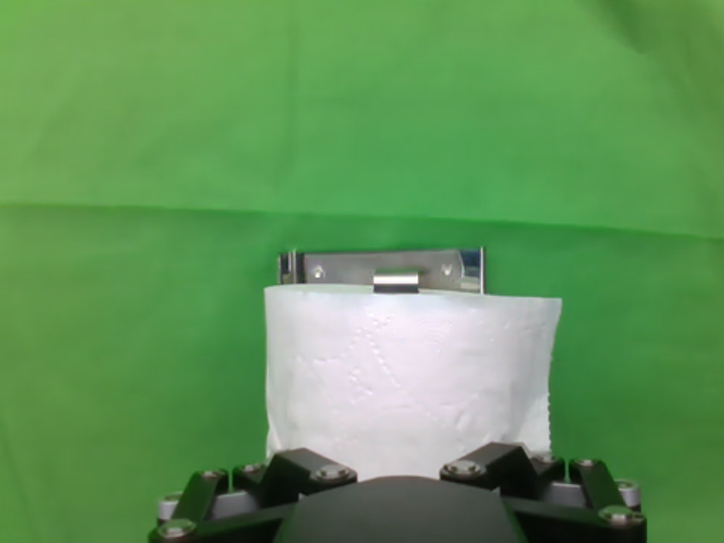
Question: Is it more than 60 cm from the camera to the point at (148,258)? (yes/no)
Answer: no

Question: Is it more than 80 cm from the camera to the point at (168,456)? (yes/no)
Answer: no

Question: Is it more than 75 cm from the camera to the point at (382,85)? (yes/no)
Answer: no

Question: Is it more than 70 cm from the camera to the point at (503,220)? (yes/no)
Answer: no

